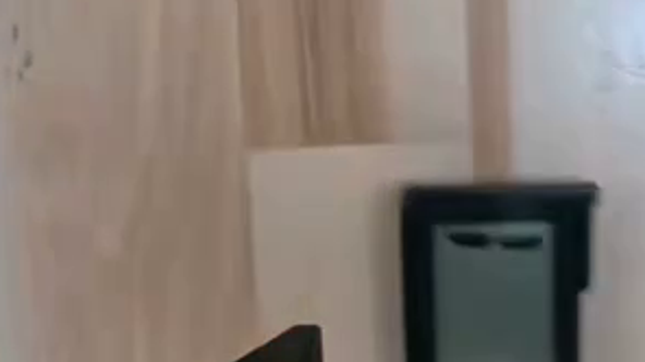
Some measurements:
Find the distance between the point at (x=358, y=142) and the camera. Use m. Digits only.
0.137
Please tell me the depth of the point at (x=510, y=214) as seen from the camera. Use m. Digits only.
0.131
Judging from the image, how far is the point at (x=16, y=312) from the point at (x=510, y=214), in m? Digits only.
0.099
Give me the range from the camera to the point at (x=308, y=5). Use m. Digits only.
0.136
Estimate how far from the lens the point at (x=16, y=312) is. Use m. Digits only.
0.148
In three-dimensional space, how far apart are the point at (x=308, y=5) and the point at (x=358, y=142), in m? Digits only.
0.027
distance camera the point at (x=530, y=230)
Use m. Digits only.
0.131
